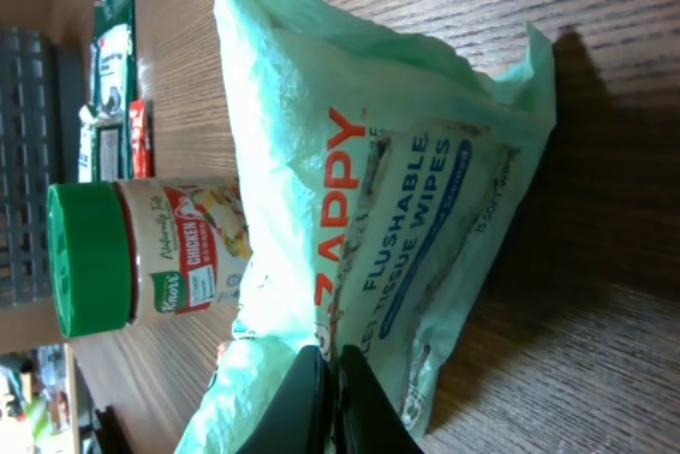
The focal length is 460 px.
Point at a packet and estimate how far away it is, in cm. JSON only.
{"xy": [390, 142], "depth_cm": 8.0}
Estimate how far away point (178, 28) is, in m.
0.296
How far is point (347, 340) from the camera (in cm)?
9.1
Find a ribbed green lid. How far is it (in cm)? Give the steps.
Position in the image: (86, 225)
Opposite edges: (82, 184), (97, 332)
Apparent size = sqrt((97 - 82)^2 + (332 - 184)^2) = 149 px
Physical size: about 6.0 cm
Distance from the camera = focal length * physical size / apparent size = 460 * 6.0 / 149 = 18.5 cm
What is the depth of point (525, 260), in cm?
11.3
